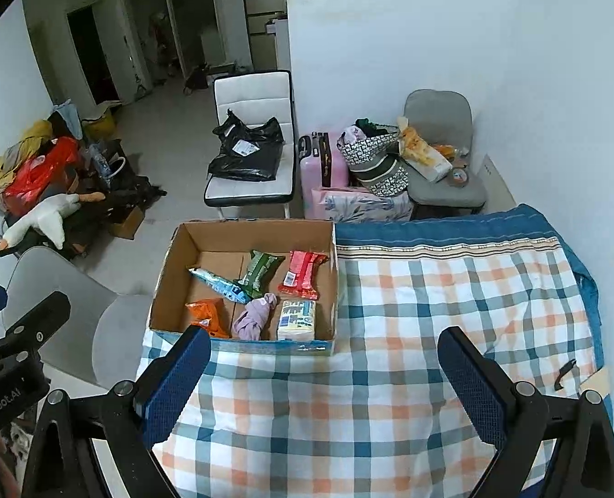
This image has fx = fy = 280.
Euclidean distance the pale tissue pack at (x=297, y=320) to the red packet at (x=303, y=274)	0.130m
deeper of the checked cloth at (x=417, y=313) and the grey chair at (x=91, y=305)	The grey chair
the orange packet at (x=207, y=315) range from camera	0.512m
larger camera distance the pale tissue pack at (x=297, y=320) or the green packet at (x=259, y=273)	The green packet
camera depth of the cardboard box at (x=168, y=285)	0.523m
